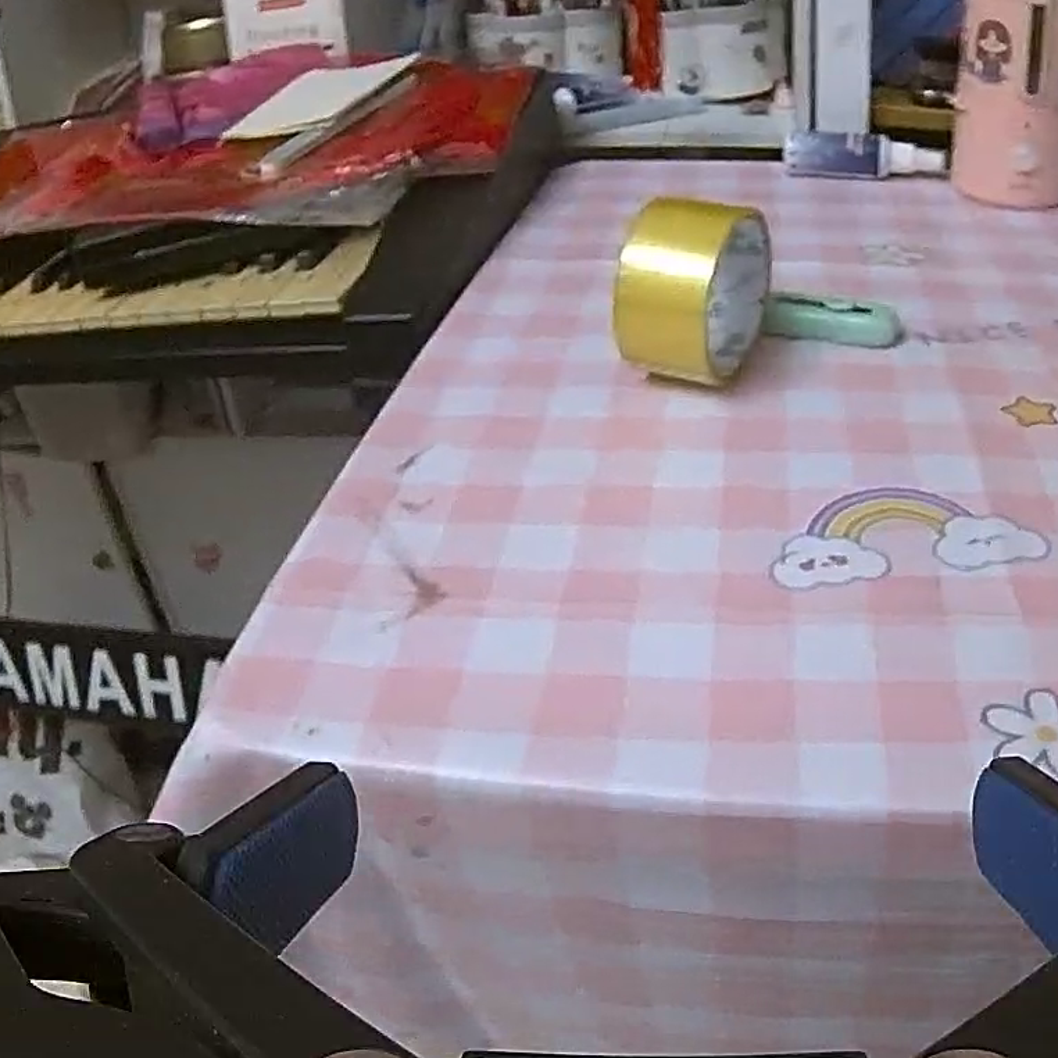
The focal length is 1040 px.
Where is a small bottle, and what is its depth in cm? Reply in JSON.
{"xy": [861, 158], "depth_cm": 71.6}
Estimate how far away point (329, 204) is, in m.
0.562
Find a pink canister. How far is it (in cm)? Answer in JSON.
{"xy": [1014, 86], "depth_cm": 63.0}
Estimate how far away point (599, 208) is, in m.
0.686
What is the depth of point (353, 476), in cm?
42.9
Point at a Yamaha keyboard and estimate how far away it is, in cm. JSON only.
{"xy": [14, 288], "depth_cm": 61.5}
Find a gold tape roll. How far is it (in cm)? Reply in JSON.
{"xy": [690, 308], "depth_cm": 42.9}
